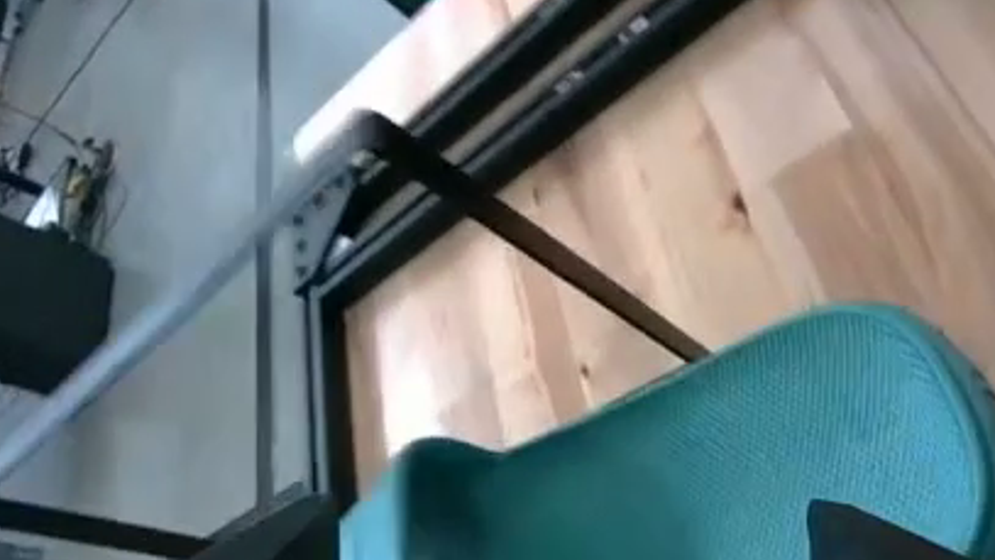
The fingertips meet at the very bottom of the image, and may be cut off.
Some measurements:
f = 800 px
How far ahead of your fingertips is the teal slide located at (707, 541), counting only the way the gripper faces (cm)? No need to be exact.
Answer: about 7 centimetres
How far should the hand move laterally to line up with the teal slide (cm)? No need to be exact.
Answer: 3 centimetres to the right
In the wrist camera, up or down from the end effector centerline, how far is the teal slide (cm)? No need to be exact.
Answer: 4 centimetres down
